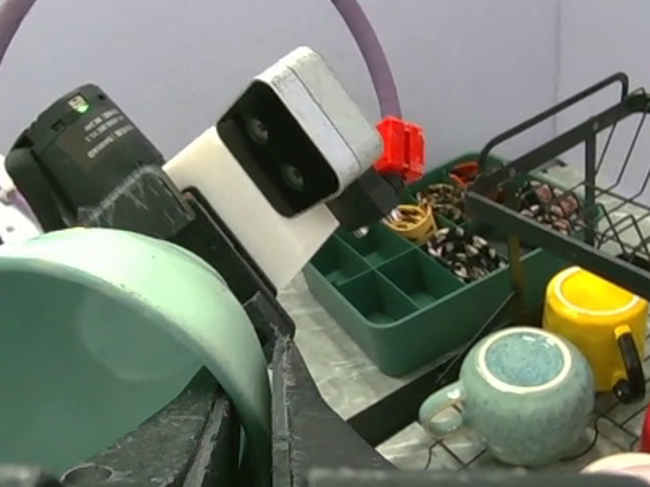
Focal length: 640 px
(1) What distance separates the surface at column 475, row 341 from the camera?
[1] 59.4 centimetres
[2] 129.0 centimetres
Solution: 1
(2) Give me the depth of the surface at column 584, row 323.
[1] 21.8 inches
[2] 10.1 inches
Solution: 1
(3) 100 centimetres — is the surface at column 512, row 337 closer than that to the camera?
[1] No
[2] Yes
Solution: 2
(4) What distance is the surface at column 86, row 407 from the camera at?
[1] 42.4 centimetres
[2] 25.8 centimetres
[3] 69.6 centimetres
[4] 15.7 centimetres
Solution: 4
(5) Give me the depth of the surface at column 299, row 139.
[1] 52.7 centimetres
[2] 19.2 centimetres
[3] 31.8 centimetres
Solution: 2
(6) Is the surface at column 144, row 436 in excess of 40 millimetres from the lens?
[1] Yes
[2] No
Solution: 1
